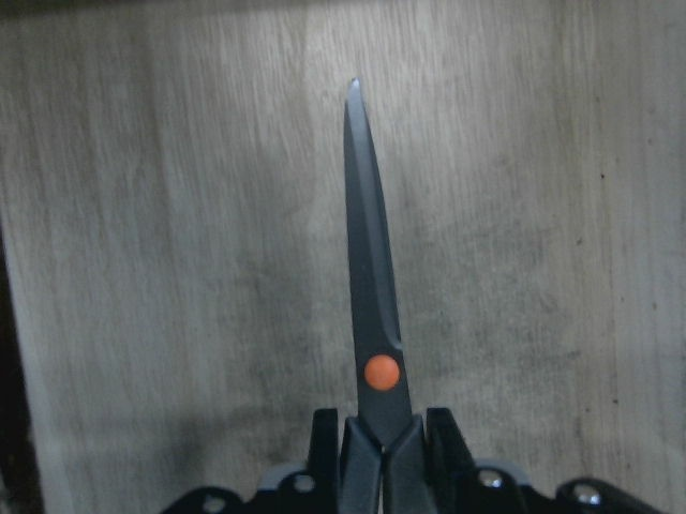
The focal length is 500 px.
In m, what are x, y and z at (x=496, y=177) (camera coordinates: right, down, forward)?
(0.053, -0.029, 0.175)

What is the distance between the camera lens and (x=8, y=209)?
17.0 centimetres

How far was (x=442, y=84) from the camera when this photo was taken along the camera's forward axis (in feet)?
0.556

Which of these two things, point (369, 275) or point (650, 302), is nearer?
point (369, 275)

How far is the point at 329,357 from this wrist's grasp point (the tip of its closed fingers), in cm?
3.5

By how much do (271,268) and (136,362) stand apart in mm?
60

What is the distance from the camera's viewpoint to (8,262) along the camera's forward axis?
0.565 feet

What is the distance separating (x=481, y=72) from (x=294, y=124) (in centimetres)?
6.6

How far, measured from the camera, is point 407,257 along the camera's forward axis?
17.7 centimetres

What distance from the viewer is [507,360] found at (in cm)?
18.4

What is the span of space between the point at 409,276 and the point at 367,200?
4.8 centimetres

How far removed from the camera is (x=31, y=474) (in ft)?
0.601

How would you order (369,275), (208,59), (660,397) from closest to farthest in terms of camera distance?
(369,275)
(208,59)
(660,397)

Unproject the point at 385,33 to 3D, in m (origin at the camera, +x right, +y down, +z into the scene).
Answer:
(0.014, -0.075, 0.166)

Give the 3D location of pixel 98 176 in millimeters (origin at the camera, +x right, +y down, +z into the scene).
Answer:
(-84, -28, 169)

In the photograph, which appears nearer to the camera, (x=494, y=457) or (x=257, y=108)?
(x=257, y=108)

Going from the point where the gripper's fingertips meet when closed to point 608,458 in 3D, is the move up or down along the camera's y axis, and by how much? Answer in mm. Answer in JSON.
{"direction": "down", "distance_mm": 19}

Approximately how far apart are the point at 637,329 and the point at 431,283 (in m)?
0.079

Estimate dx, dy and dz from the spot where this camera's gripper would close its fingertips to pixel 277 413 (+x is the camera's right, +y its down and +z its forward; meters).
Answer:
(-0.037, -0.001, 0.023)

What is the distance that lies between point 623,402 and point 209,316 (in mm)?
157

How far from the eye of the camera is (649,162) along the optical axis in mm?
175

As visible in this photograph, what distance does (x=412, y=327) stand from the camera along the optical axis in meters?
0.181

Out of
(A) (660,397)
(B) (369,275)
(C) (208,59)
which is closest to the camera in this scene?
(B) (369,275)

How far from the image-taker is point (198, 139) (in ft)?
0.554

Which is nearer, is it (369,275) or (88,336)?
(369,275)

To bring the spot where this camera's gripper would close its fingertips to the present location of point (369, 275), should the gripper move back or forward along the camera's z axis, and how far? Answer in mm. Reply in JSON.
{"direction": "back", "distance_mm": 20}

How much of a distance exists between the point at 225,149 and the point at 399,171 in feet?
0.197
